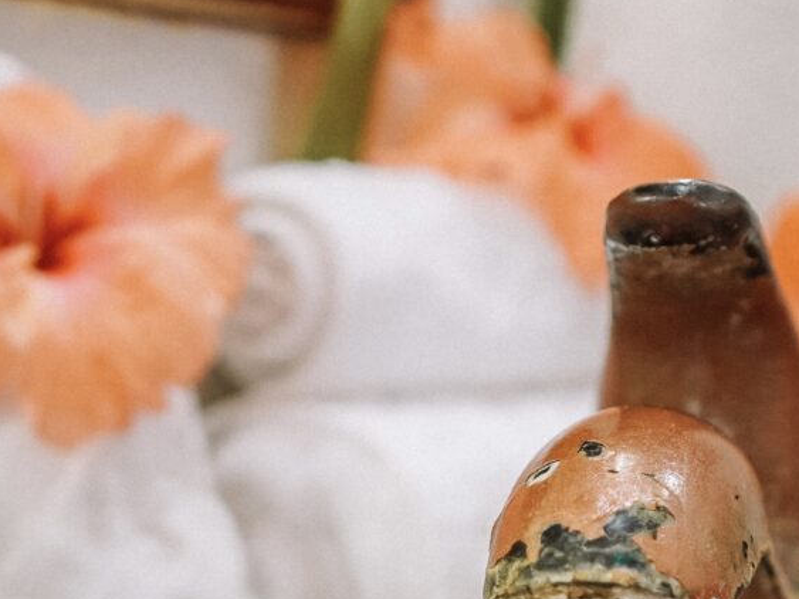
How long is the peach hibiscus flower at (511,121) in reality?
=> 8.9 cm
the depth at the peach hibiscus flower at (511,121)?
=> 56.7 cm
